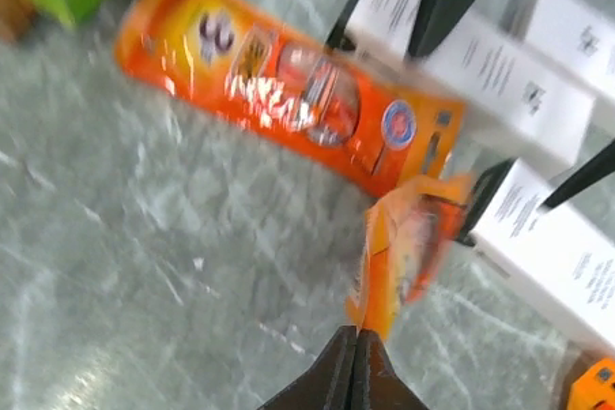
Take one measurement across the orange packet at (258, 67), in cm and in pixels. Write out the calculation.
Real size ≈ 18.5 cm
Endpoints: (133, 6), (445, 159)
Size in the image = sqrt((445 - 133)^2 + (159 - 6)^2) = 347 px
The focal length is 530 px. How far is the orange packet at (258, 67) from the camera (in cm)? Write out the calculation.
Distance from the camera = focal length * real size / size in the image = 530 * 18.5 / 347 = 28.3 cm
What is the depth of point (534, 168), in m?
0.351
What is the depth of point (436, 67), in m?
0.309
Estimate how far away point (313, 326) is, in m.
0.297
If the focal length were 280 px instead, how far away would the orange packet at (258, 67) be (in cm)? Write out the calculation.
Distance from the camera = focal length * real size / size in the image = 280 * 18.5 / 347 = 14.9 cm
